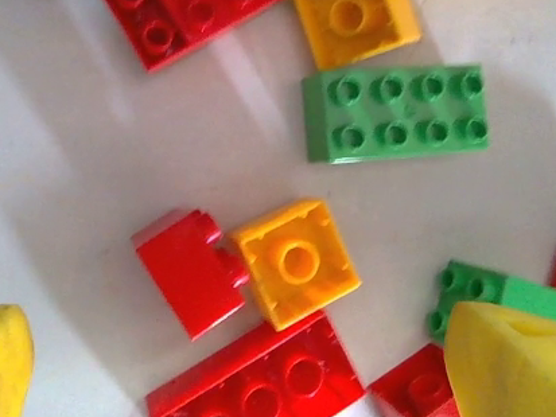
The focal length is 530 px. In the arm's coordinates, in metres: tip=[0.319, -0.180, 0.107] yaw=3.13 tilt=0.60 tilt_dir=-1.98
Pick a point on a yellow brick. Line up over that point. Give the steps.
Yellow brick: at (292, 250)
Where the gripper would land: (184, 277)
Error right in the picture ≈ 0.037 m
Error up in the picture ≈ 0.004 m
Picture right, in the arm's axes = (cos(yaw), sin(yaw)) = (cos(3.13), sin(3.13)) = (-1.000, 0.012)
Picture up, in the arm's axes = (-sin(yaw), cos(yaw)) = (-0.012, -1.000)
Move = error right * picture right + error up * picture up = 0.037 * (-1.000, 0.012) + 0.004 * (-0.012, -1.000) = (-0.037, -0.004) m
Goal = tip + move = (0.319, -0.180) + (-0.037, -0.004) = (0.282, -0.184) m
Length of the move = sqrt((-0.037)^2 + (-0.004)^2) = 0.037 m
Lined up before the move (within 0.02 m)? 0.037 >= 0.02, so no
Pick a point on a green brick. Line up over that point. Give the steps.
Green brick: at (365, 115)
Where the gripper would land: (184, 277)
Error right in the picture ≈ 0.063 m
Error up in the picture ≈ 0.050 m
Picture right, in the arm's axes = (cos(yaw), sin(yaw)) = (cos(3.13), sin(3.13)) = (-1.000, 0.012)
Picture up, in the arm's axes = (-sin(yaw), cos(yaw)) = (-0.012, -1.000)
Move = error right * picture right + error up * picture up = 0.063 * (-1.000, 0.012) + 0.050 * (-0.012, -1.000) = (-0.064, -0.049) m
Goal = tip + move = (0.319, -0.180) + (-0.064, -0.049) = (0.255, -0.229) m
Length of the move = sqrt((-0.064)^2 + (-0.049)^2) = 0.081 m
Lined up before the move (within 0.02 m)? 0.081 >= 0.02, so no
